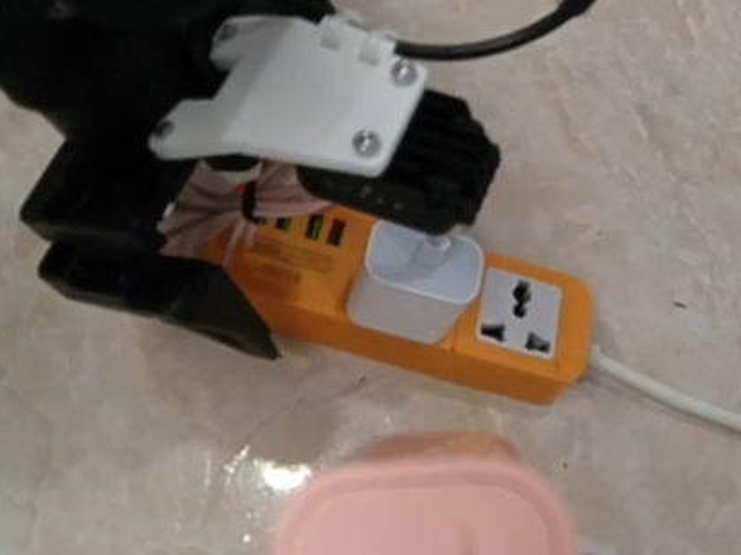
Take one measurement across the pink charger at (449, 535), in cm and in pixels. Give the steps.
True size ≈ 2.6 cm
Endpoints: (276, 535), (572, 535)
Apparent size = 572 - 276 = 296 px
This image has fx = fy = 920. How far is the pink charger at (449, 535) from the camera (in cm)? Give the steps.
Distance from the camera = focal length · true size / apparent size = 920 · 2.6 / 296 = 8.1 cm
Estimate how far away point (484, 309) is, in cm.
37.1
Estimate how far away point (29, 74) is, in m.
0.239
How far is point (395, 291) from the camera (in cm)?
32.2
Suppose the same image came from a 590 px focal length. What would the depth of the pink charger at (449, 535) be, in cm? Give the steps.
Distance from the camera = focal length · true size / apparent size = 590 · 2.6 / 296 = 5.2 cm
